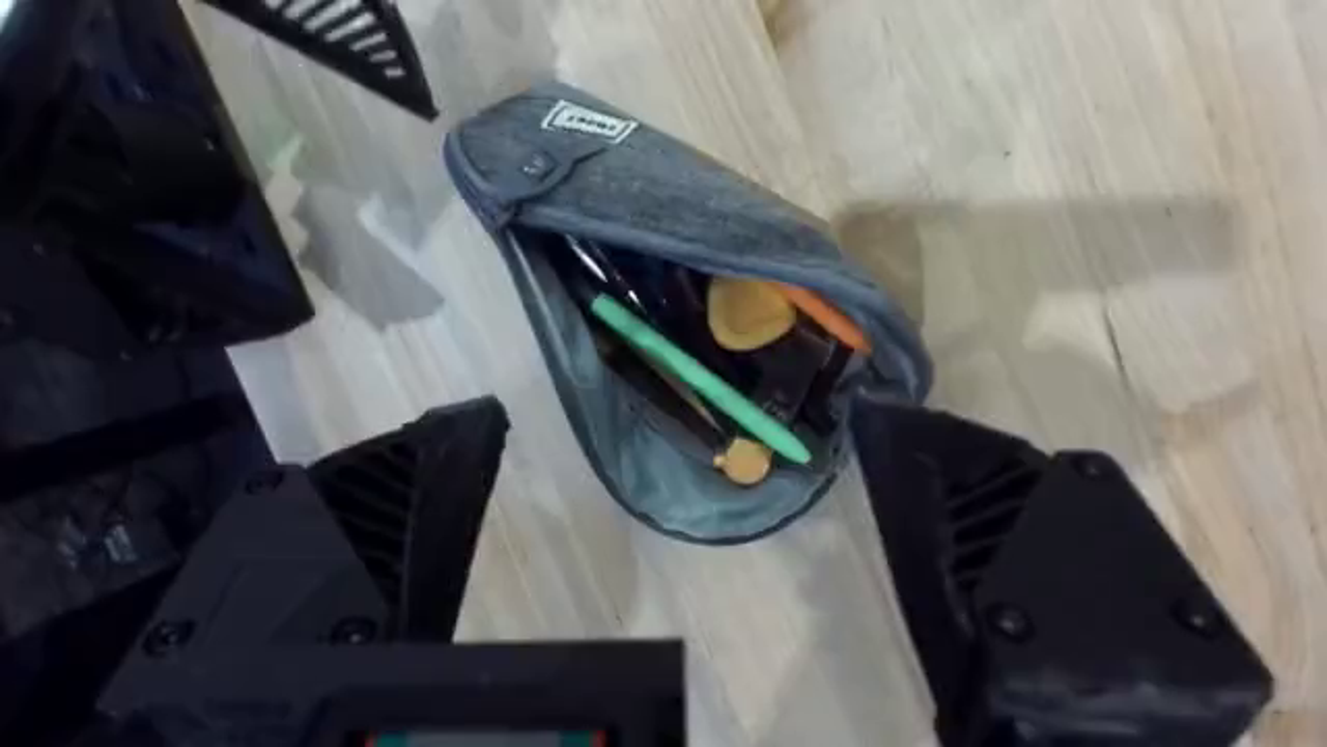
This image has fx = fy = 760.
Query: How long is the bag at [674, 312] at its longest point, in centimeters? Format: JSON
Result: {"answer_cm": 21.7}
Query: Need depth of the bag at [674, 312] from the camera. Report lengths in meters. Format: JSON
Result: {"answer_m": 0.338}
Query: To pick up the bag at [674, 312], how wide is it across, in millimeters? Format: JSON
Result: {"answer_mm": 112}
